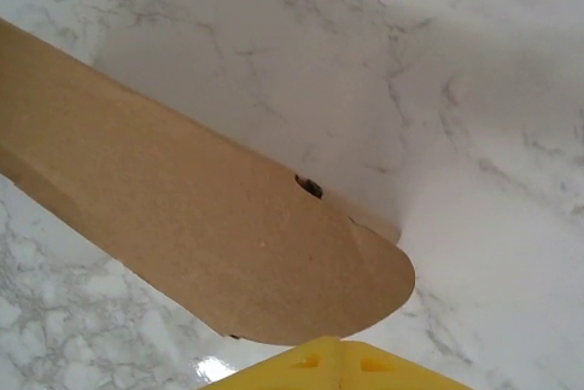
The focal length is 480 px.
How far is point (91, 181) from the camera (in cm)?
15.7
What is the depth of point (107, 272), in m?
0.344
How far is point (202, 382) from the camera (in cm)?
31.1
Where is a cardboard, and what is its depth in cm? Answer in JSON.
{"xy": [205, 216], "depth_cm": 14.2}
